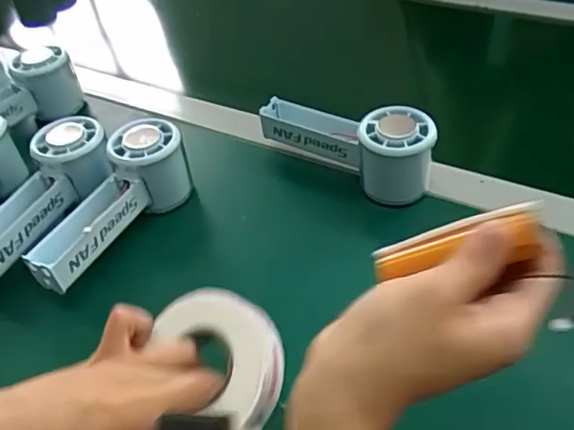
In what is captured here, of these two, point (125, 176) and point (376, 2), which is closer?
point (125, 176)

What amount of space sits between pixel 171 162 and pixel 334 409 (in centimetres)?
27.2

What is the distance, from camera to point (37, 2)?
2.767 ft

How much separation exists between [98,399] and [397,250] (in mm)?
157

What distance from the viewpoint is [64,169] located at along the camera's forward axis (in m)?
0.441

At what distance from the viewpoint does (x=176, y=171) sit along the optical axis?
0.436 meters

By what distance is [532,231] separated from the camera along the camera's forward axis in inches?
9.22

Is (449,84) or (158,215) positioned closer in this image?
(158,215)

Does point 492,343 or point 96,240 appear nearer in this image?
point 492,343

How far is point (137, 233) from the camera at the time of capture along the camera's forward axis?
46.0cm

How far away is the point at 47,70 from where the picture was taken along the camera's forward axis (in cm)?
54.0

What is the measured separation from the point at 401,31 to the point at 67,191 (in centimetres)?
63.5

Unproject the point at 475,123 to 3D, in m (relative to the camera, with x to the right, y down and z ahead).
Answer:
(0.433, -0.210, 1.258)

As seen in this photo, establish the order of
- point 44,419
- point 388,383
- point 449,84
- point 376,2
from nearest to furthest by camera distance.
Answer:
1. point 388,383
2. point 44,419
3. point 376,2
4. point 449,84

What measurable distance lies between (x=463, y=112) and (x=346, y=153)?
86.0cm

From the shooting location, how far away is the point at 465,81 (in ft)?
3.604

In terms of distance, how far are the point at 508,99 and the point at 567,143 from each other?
24.2 centimetres

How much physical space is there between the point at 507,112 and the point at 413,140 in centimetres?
92.7

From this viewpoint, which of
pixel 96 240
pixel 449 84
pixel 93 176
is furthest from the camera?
pixel 449 84

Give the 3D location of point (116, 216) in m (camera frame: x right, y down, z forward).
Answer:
(-0.128, 0.001, 0.418)

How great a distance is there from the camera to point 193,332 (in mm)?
302

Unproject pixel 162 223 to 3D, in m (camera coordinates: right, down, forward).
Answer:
(-0.106, 0.007, 0.471)

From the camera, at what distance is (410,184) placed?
42.3 cm
